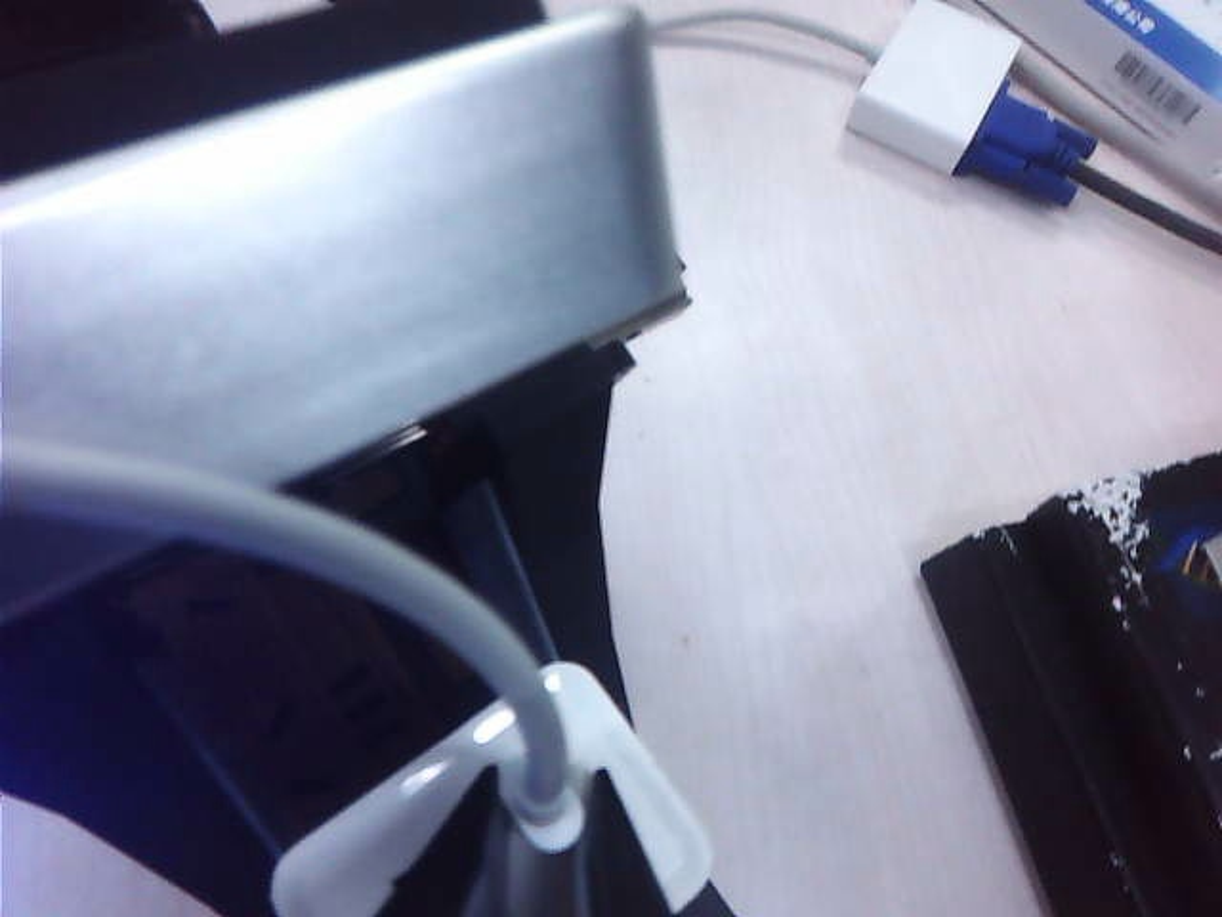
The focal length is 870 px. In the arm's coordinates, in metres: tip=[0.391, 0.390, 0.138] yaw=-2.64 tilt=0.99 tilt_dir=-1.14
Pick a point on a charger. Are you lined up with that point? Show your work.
Charger: at (382, 839)
Going straight down, the gripper lands at: (540, 793)
Offset right in the image ≈ -0.016 m
Offset up in the image ≈ -0.005 m
Image right, in the arm's axes = (cos(yaw), sin(yaw)) = (cos(-2.64), sin(-2.64)) = (-0.877, -0.481)
Image up, in the arm's axes = (-sin(yaw), cos(yaw)) = (0.481, -0.877)
Move = offset right * image right + offset up * image up = -0.016 * (-0.877, -0.481) + (-0.005) * (0.481, -0.877) = (0.012, 0.012) m
Target = tip + move = (0.391, 0.390) + (0.012, 0.012) = (0.403, 0.402) m
Distance to move = sqrt(0.012^2 + 0.012^2) = 0.017 m
Lined up (within 0.02 m)? 0.017 < 0.02, so yes
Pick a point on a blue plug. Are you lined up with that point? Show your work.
Blue plug: at (1016, 148)
Going straight down, the gripper lands at: (540, 793)
Offset right in the image ≈ 0.129 m
Offset up in the image ≈ 0.184 m
Image right, in the arm's axes = (cos(yaw), sin(yaw)) = (cos(-2.64), sin(-2.64)) = (-0.877, -0.481)
Image up, in the arm's axes = (-sin(yaw), cos(yaw)) = (0.481, -0.877)
Move = offset right * image right + offset up * image up = 0.129 * (-0.877, -0.481) + 0.184 * (0.481, -0.877) = (-0.025, -0.223) m
Target = tip + move = (0.391, 0.390) + (-0.025, -0.223) = (0.366, 0.167) m
Distance to move = sqrt((-0.025)^2 + (-0.223)^2) = 0.224 m
Lined up (within 0.02 m)? 0.224 >= 0.02, so no
